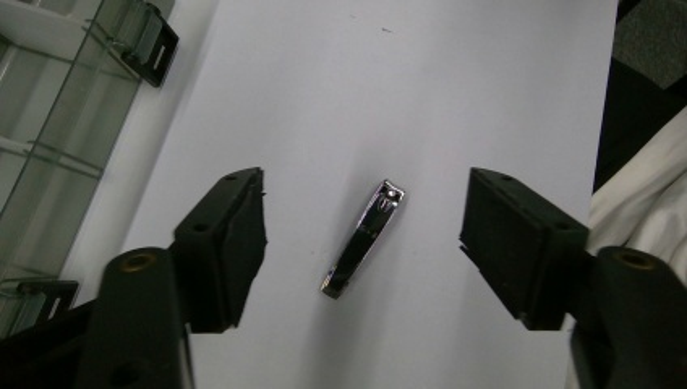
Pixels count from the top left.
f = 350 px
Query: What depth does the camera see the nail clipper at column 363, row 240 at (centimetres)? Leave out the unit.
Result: 15.2
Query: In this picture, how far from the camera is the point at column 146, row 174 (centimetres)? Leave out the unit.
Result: 16.0
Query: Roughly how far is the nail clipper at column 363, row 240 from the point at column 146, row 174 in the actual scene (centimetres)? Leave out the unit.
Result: 10.3
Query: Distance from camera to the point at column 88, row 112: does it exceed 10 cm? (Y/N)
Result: Y
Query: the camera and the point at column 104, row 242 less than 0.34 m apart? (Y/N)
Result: Y
